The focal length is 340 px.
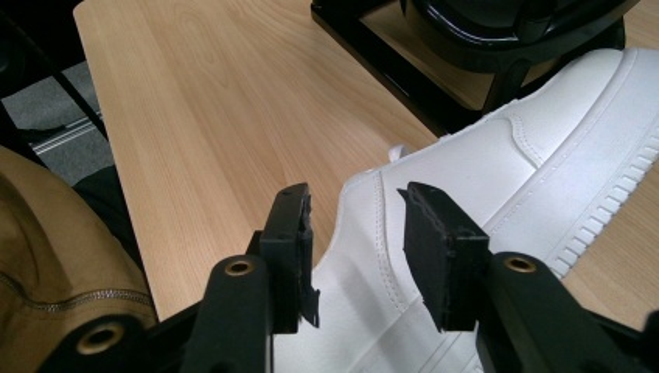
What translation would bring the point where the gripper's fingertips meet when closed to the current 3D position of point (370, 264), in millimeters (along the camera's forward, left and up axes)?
(28, -9, -24)

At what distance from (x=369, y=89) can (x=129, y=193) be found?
0.759 feet

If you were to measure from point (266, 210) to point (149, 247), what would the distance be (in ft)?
0.31

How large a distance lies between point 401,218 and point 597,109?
0.315 ft

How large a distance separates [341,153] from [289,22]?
202 mm

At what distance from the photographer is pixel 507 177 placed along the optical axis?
14.2cm

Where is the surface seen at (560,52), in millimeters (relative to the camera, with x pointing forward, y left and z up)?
(170, -118, 69)

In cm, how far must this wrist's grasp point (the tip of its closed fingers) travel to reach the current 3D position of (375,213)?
4.3

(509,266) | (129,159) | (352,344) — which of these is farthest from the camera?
(129,159)

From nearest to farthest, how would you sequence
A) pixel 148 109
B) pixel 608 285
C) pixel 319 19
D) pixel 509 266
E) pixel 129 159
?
pixel 509 266 < pixel 608 285 < pixel 129 159 < pixel 148 109 < pixel 319 19

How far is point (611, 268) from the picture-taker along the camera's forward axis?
20.5cm

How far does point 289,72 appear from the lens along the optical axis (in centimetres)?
34.2

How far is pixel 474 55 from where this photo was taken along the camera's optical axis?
0.590 feet

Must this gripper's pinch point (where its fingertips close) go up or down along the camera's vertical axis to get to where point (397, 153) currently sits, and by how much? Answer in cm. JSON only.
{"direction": "up", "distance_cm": 2.7}

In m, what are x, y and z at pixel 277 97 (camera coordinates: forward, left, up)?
(0.325, 0.049, 0.087)

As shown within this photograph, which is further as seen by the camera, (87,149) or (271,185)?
(87,149)

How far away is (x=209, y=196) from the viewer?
0.28 metres

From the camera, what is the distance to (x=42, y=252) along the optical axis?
277 millimetres

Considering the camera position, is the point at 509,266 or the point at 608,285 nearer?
the point at 509,266

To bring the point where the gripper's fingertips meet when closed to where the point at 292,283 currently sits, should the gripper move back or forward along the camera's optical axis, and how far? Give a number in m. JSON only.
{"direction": "back", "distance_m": 0.038}

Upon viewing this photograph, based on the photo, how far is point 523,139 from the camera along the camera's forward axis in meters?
0.15

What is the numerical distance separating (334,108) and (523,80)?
158 mm

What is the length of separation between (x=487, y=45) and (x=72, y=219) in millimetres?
344

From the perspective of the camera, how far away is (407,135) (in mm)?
279

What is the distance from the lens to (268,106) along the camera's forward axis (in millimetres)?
320

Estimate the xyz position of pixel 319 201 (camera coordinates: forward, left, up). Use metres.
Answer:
(0.258, 0.007, -0.010)

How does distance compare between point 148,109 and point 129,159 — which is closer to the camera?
point 129,159
